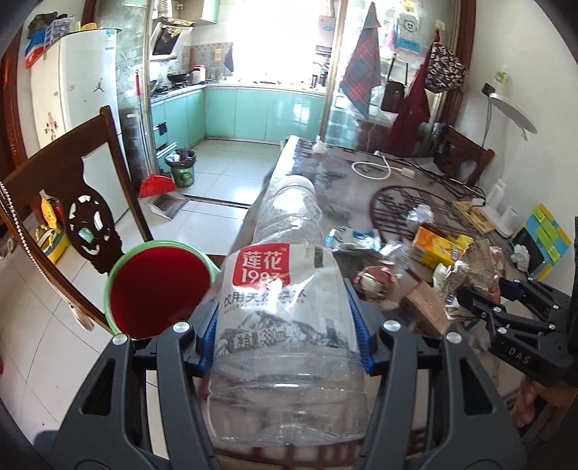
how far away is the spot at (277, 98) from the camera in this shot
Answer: 2349 millimetres
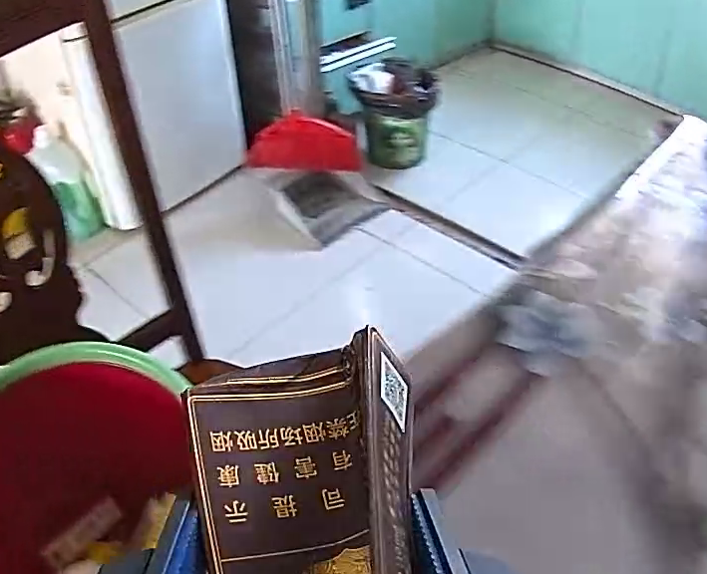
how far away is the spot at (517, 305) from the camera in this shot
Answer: 366 millimetres
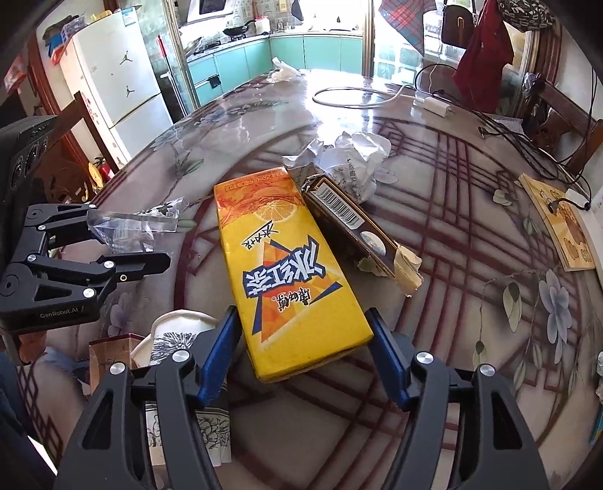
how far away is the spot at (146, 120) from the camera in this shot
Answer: 1184 millimetres
